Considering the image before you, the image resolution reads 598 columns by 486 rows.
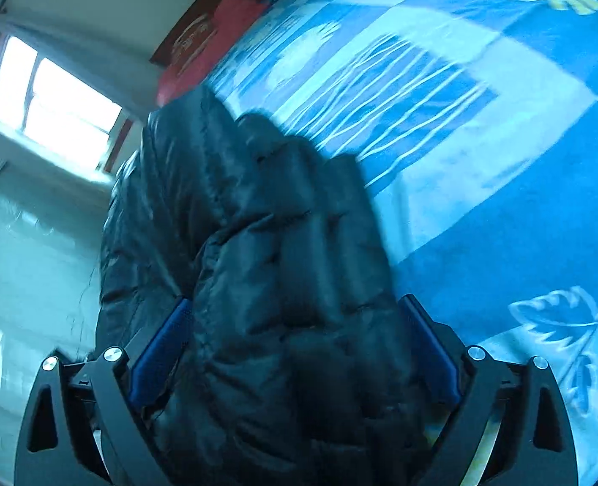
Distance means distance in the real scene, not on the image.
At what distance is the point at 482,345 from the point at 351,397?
2.04 inches

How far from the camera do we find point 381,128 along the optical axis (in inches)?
5.58

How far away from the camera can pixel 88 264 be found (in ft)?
5.965

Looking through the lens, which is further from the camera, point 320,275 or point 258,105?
point 258,105

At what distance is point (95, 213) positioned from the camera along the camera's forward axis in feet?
6.781

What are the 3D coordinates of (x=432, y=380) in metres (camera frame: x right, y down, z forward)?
(0.044, 0.046, 0.069)

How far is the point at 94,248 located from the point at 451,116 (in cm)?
275.9

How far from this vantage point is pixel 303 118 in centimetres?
21.2

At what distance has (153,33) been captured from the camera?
105.9cm

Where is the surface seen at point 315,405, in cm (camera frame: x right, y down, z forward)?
(0.6, 6.1, 8.3)

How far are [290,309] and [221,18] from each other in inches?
56.83

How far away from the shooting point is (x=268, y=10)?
79.4cm

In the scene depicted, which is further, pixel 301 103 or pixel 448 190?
pixel 301 103

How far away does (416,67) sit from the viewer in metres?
0.132

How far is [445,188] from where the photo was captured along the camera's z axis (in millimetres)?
102

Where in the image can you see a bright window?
(51, 96)

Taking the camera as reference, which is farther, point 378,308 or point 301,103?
point 301,103

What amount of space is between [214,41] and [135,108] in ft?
2.775
